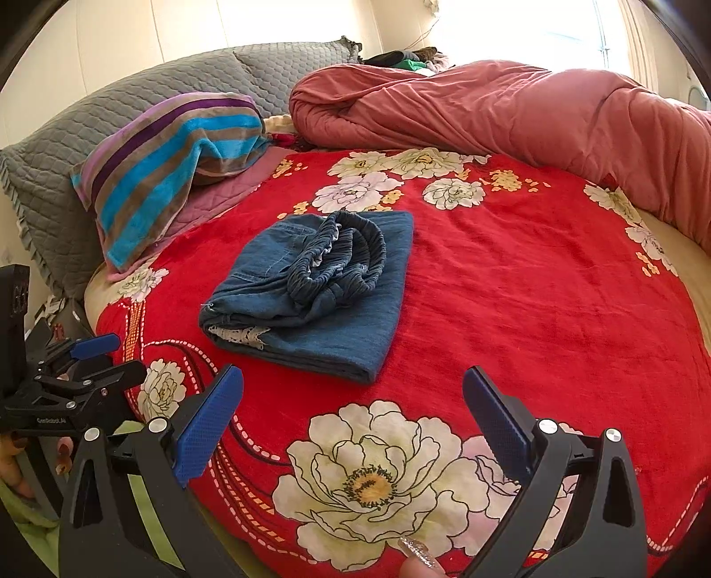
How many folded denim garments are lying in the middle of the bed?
One garment

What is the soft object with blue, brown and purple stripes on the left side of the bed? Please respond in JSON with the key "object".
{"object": "pillow"}

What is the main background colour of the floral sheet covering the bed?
The main background colour of the floral sheet is red.

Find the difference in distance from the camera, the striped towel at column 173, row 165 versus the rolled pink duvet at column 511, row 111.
3.2in.

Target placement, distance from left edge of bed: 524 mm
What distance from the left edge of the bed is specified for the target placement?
The specified distance from the left edge of the bed is 524 mm.

